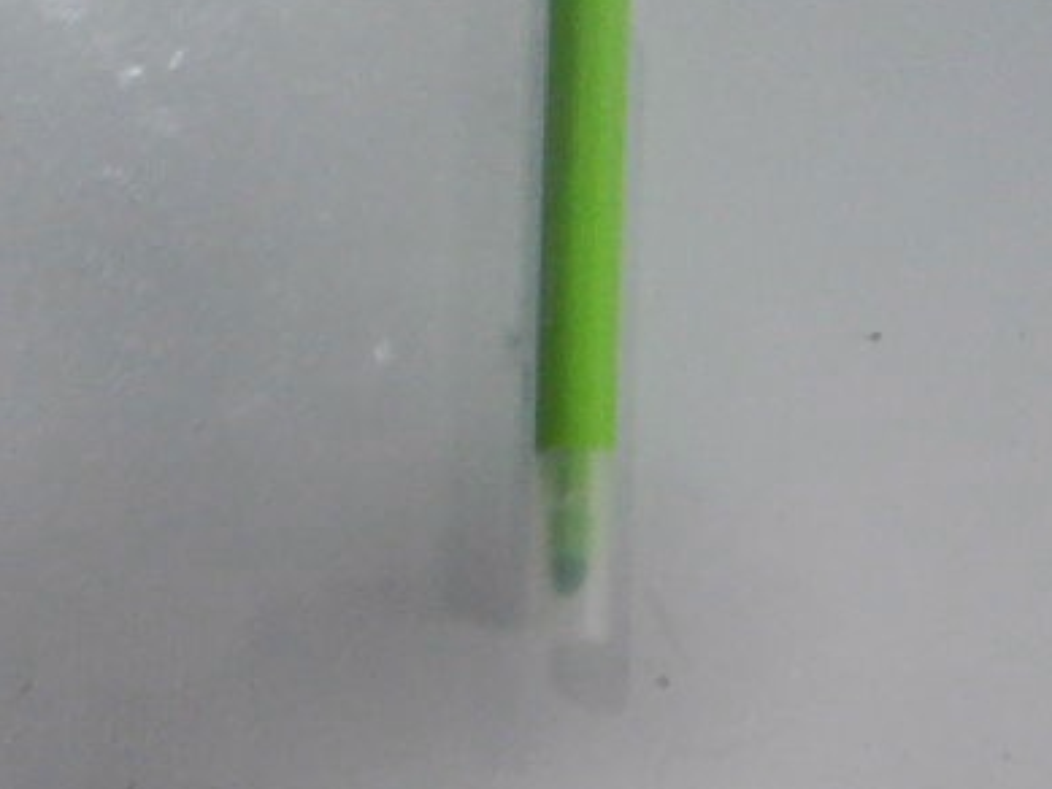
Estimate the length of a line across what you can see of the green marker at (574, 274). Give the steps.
Physical size ≈ 1.5 cm
Opposite edges: (543, 274), (621, 276)
Size in pixels = √((621 − 543)² + (276 − 274)²) = 78 px
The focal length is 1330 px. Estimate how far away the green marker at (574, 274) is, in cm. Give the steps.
Depth = focal length × physical size / size in pixels = 1330 × 1.5 / 78 = 25.6 cm
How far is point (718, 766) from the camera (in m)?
0.259
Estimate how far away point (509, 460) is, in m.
0.263
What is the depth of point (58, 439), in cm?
26.2
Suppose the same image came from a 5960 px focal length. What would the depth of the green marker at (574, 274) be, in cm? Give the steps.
Depth = focal length × physical size / size in pixels = 5960 × 1.5 / 78 = 114.6 cm
